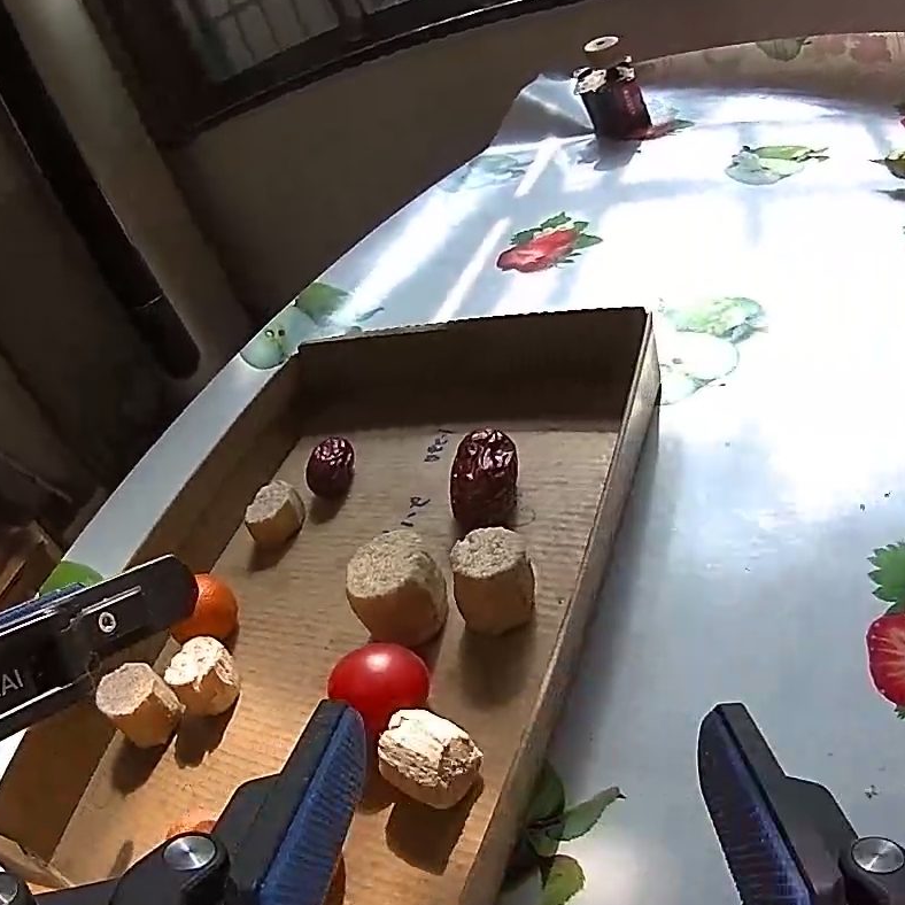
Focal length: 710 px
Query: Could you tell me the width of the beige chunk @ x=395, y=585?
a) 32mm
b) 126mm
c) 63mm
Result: a)
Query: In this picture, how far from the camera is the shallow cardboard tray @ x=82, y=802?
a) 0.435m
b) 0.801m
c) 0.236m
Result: c)
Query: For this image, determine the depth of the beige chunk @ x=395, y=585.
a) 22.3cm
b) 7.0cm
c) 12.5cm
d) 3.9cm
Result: a)
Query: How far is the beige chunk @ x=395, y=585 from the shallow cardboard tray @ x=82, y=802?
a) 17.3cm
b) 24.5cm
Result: a)
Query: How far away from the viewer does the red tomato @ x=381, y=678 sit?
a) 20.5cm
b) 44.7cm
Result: a)
